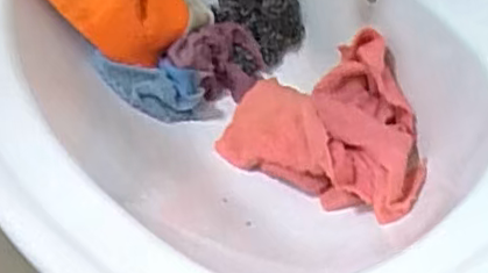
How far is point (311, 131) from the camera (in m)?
0.515
